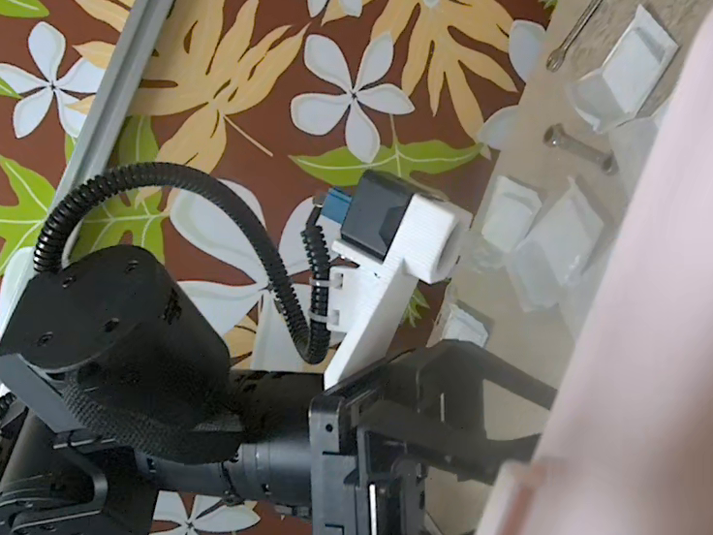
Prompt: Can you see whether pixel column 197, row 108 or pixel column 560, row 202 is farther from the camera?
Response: pixel column 197, row 108

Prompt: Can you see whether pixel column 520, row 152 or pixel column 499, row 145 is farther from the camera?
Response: pixel column 499, row 145

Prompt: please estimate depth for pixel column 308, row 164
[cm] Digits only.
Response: 78.4

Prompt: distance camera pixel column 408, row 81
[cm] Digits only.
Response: 80.4

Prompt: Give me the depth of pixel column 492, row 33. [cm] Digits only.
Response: 82.6

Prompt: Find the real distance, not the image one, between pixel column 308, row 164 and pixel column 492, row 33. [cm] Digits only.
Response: 28.9

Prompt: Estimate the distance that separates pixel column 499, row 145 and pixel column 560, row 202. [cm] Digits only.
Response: 24.6

